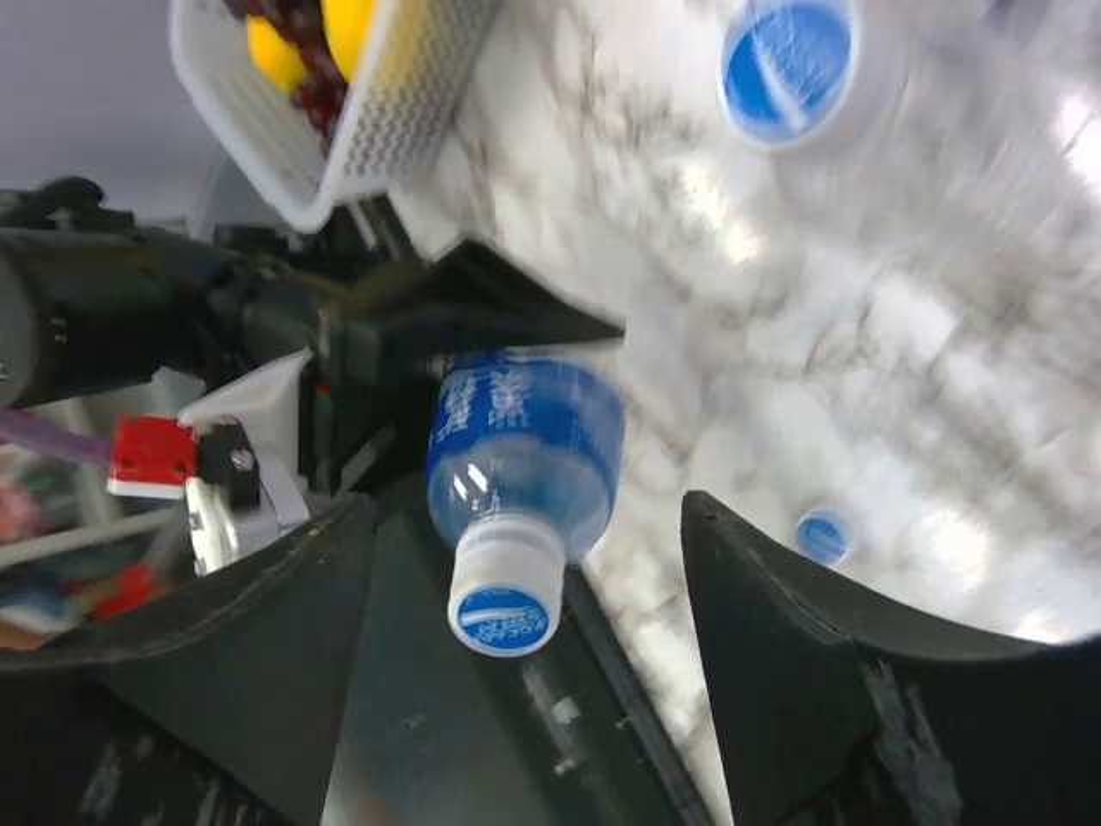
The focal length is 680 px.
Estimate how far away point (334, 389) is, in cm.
23.3
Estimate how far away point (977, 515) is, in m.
0.31
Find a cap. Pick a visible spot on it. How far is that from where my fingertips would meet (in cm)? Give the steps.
Where the fingertips would meet: at (527, 506), depth ~ 14.9 cm
Cap: at (510, 554), depth ~ 17.0 cm
Forward = object depth - fingertip depth = 17.0 - 14.9 = 2.1 cm
Right of the fingertips ~ -0.5 cm
Down from the fingertips ~ 1.5 cm
Total distance = sqrt(forward**2 + right**2 + down**2) = sqrt(2.1**2 + (-0.5)**2 + 1.5**2) = 2.6 cm
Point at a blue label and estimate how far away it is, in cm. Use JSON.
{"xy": [785, 69], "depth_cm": 13.3}
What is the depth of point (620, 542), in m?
0.45
